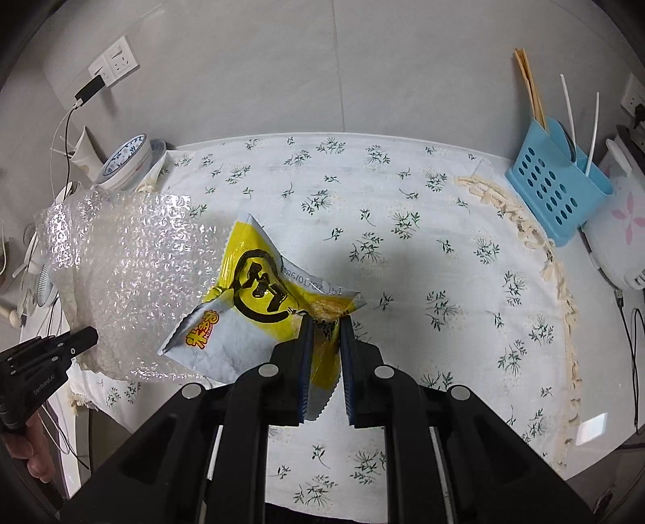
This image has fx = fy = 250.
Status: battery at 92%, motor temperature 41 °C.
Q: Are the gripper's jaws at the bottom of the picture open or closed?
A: Partly open
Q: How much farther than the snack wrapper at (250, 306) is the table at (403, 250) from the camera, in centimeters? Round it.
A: Approximately 17 centimeters
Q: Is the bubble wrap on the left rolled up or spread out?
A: The bubble wrap is spread out loosely over the left side of the table.
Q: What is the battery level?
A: 92%
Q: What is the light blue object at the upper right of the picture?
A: It is a plastic utensil holder with holes in its side.
